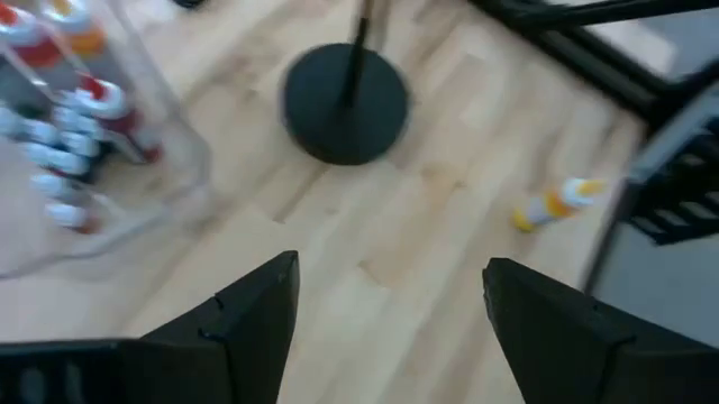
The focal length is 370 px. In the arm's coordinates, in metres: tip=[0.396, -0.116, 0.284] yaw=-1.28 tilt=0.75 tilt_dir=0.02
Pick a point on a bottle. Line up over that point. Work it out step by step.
Bottle: at (553, 207)
Where the gripper would land: (307, 322)
Offset right in the image ≈ 0.237 m
Offset up in the image ≈ 0.113 m
Image right, in the arm's axes = (cos(yaw), sin(yaw)) = (cos(-1.28), sin(-1.28)) = (0.287, -0.958)
Image up, in the arm's axes = (-sin(yaw), cos(yaw)) = (0.958, 0.287)
Move = offset right * image right + offset up * image up = 0.237 * (0.287, -0.958) + 0.113 * (0.958, 0.287) = (0.176, -0.195) m
New position = tip + move = (0.396, -0.116) + (0.176, -0.195) = (0.572, -0.311) m
Length of the move = sqrt(0.176^2 + (-0.195)^2) = 0.263 m
Lined up before the move (within 0.02 m)? 0.263 >= 0.02, so no
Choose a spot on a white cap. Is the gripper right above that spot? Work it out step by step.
White cap: at (81, 144)
Where the gripper would land: (307, 322)
Offset right in the image ≈ -0.219 m
Offset up in the image ≈ 0.150 m
Image right, in the arm's axes = (cos(yaw), sin(yaw)) = (cos(-1.28), sin(-1.28)) = (0.287, -0.958)
Image up, in the arm's axes = (-sin(yaw), cos(yaw)) = (0.958, 0.287)
Move = offset right * image right + offset up * image up = -0.219 * (0.287, -0.958) + 0.150 * (0.958, 0.287) = (0.081, 0.253) m
New position = tip + move = (0.396, -0.116) + (0.081, 0.253) = (0.477, 0.137) m
Length of the move = sqrt(0.081^2 + 0.253^2) = 0.266 m
Lined up (within 0.02 m)? 0.266 >= 0.02, so no
